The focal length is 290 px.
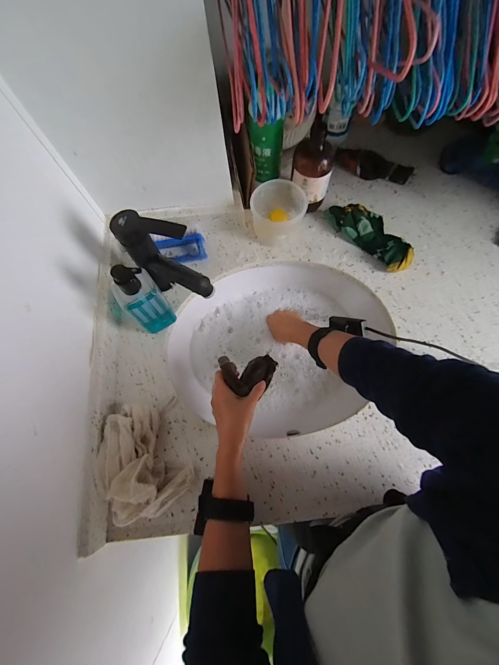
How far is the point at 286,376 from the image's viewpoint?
59.7cm

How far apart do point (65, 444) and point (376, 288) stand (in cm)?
56.9

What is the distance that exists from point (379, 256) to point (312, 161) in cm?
20.9

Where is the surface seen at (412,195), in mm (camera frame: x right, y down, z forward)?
(335, -283, 597)

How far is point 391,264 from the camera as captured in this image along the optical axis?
20.95 inches

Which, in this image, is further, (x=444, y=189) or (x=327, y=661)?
(x=444, y=189)

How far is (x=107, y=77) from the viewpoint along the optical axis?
0.40 m

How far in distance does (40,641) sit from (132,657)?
27.9 centimetres

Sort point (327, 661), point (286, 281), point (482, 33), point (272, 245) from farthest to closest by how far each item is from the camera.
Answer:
point (286, 281) > point (272, 245) > point (482, 33) > point (327, 661)

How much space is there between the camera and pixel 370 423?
471mm

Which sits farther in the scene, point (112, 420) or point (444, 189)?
point (444, 189)

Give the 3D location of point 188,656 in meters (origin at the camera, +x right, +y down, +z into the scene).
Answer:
(-0.060, 0.320, 0.287)

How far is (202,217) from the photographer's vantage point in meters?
0.56

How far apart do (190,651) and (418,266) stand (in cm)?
64.0

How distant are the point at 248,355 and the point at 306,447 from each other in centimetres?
21.9

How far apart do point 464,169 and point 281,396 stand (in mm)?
598

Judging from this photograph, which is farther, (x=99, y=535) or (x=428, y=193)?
(x=428, y=193)

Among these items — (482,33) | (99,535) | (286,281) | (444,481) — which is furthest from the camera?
(286,281)

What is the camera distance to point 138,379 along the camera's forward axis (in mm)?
509

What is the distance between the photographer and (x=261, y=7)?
324 mm

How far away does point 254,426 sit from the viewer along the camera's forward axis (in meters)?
0.54

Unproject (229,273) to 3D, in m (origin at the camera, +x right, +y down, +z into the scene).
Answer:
(-0.040, -0.117, 0.571)

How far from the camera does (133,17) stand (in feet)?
1.20
